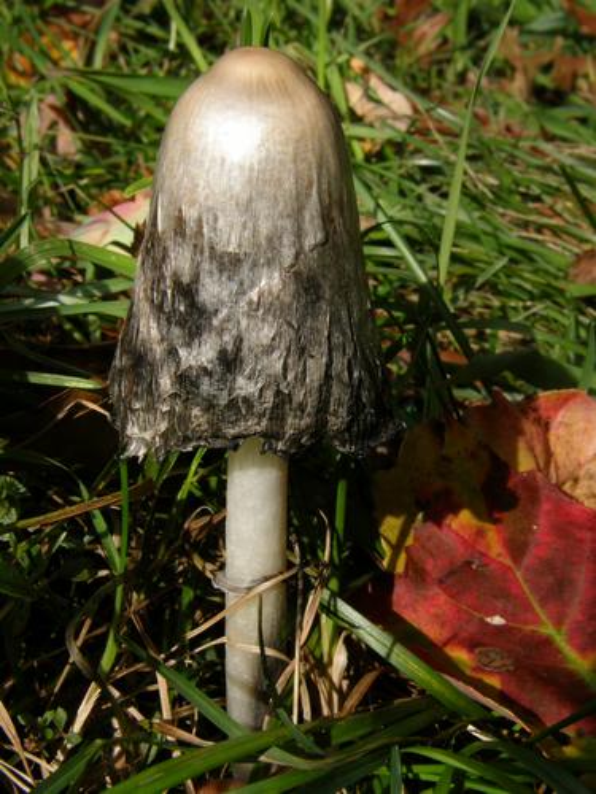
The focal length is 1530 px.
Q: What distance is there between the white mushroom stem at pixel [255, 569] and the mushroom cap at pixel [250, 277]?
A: 0.072 meters
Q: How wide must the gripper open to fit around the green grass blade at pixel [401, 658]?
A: 0.004 meters
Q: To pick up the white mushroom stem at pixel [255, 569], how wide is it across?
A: 0.011 meters
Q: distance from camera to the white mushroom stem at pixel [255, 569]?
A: 0.301 meters
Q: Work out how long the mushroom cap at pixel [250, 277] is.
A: 0.065 meters
